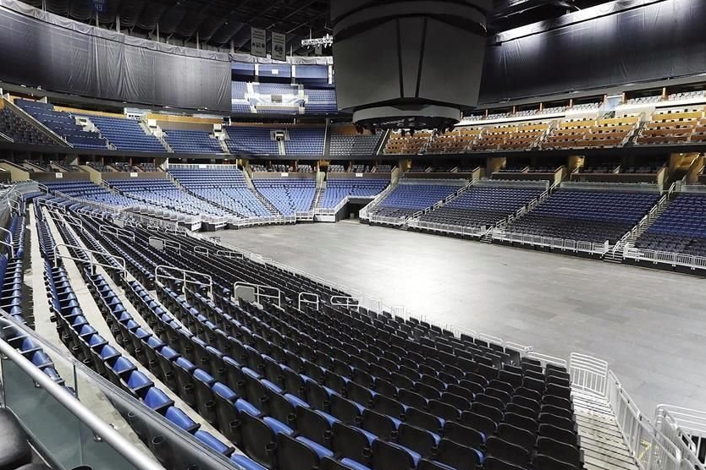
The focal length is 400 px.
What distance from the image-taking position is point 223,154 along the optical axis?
38473 millimetres

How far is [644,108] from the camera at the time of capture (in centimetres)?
2780

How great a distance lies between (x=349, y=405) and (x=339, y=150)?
39268 mm

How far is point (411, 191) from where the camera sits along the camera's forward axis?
36.5 metres

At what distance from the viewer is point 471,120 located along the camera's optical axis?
37.1m

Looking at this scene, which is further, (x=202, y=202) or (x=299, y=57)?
(x=299, y=57)

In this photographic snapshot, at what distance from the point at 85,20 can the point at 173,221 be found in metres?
18.4

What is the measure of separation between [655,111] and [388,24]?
2741 cm

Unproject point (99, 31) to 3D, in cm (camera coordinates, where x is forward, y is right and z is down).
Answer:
(2976, -1913, -1533)

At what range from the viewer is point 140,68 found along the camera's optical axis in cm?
3274

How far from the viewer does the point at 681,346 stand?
10.00m

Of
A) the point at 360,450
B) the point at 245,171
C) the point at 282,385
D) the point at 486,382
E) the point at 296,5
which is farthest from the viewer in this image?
the point at 245,171

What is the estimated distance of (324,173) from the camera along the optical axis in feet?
141

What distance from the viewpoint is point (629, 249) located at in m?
19.7

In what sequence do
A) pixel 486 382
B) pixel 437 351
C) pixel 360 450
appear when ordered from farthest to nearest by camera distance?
pixel 437 351, pixel 486 382, pixel 360 450

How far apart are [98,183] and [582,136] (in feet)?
115

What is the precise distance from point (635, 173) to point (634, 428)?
24.9m

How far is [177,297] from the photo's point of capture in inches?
366

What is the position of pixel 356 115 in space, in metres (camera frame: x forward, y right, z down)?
(9.60, 0.08, -2.84)

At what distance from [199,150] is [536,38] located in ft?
95.6

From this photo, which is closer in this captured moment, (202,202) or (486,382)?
(486,382)

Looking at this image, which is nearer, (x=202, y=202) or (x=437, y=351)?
(x=437, y=351)

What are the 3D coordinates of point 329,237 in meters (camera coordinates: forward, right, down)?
(26.33, -1.56, 0.21)
